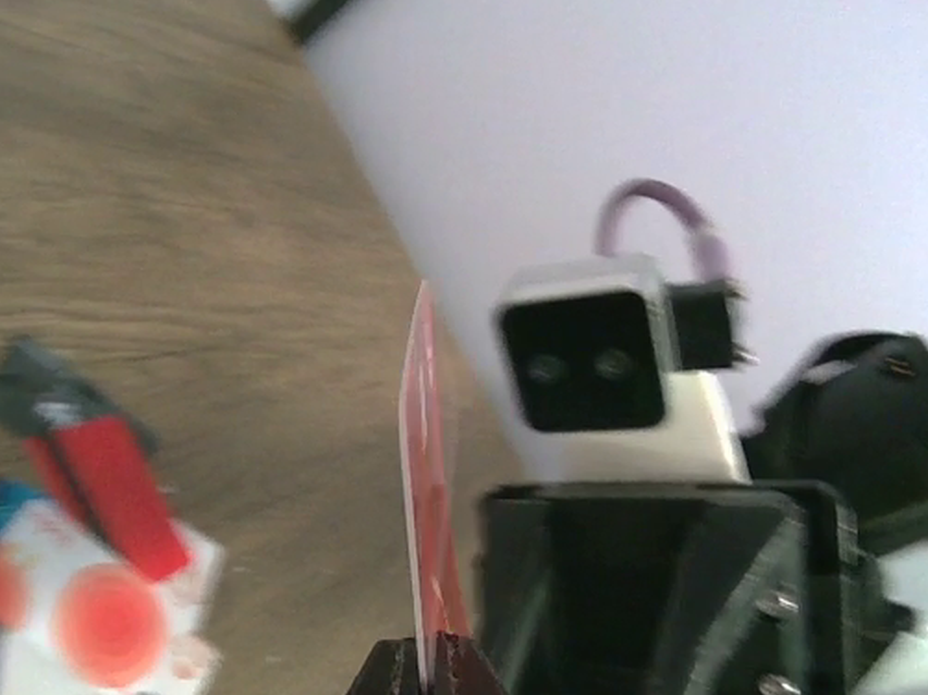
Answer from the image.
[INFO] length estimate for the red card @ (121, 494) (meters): 0.082
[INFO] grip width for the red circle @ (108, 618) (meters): 0.051
